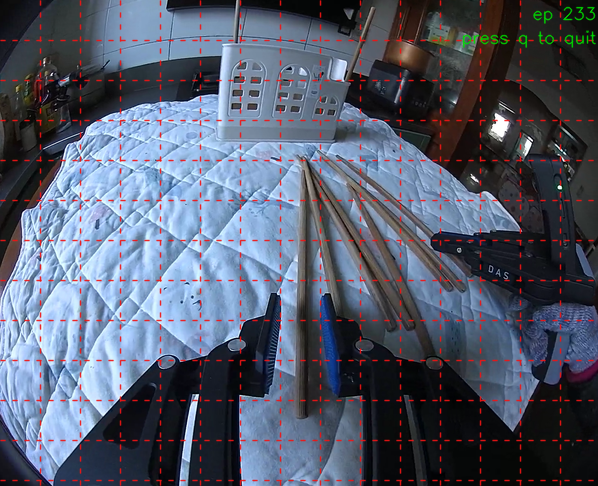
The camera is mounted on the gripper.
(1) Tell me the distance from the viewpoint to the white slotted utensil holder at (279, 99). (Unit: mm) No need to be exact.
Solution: 278
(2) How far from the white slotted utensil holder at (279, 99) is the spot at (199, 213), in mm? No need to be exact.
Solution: 202
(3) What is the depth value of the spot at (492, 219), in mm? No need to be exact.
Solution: 304
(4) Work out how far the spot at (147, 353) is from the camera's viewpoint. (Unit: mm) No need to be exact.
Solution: 105
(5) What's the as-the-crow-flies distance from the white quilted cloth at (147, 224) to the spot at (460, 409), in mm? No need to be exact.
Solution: 233
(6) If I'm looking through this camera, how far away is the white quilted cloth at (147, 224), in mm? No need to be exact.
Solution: 173
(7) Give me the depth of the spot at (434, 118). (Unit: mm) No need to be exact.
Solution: 920
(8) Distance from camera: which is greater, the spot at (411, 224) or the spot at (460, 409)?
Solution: spot at (411, 224)
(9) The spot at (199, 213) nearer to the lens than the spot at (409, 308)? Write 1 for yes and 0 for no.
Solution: 0
